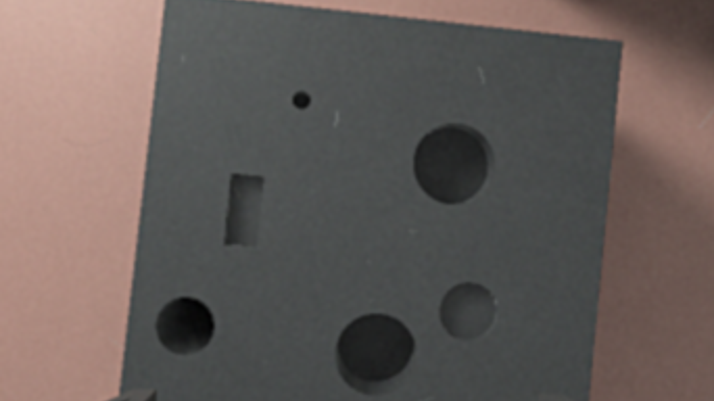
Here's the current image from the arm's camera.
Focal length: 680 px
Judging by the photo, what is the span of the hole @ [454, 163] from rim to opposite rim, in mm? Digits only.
23

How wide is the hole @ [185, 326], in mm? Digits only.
16

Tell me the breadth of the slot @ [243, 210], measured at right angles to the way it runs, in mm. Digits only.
9

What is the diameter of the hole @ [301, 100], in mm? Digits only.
5

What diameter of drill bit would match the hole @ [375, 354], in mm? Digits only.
22

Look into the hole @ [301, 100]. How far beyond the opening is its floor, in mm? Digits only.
7

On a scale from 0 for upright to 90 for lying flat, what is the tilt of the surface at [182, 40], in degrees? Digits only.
90

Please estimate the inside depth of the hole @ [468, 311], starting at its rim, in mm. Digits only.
3

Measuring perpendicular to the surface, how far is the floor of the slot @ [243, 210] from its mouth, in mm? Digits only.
3

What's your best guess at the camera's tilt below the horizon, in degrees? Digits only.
88

